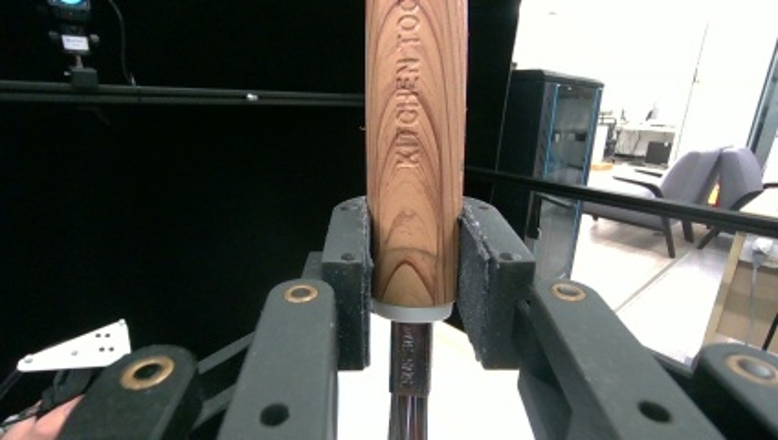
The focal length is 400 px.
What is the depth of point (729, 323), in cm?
129.5
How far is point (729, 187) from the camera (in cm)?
299.5
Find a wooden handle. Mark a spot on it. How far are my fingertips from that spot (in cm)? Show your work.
Where the fingertips would meet: at (419, 242), depth ≈ 11.2 cm
Wooden handle: at (417, 28), depth ≈ 8.7 cm
Ahead = object depth − fingertip depth = 8.7 − 11.2 = -2.5 cm
Right of the fingertips ≈ -0.2 cm
Down from the fingertips ≈ -4.9 cm
Distance = √(ahead² + right² + down²) = √((-2.5)² + (-0.2)² + (-4.9)²) = 5.5 cm
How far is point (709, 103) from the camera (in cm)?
380.2
